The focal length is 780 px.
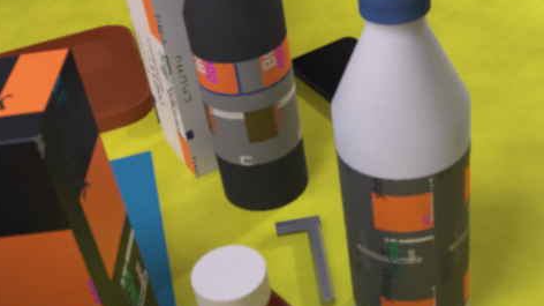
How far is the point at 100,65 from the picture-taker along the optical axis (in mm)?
708

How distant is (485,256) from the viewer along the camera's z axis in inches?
18.05

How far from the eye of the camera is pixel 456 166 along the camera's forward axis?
1.140 ft

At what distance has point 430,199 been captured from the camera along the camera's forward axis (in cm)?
34.9

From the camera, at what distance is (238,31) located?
439mm

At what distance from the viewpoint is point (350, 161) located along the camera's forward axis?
351mm

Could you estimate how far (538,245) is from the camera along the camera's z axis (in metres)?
0.460

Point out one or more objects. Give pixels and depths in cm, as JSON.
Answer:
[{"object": "bottle", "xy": [240, 46], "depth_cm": 44.4}, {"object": "box", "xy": [19, 241], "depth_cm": 31.2}, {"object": "hex key", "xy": [316, 254], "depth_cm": 46.8}]
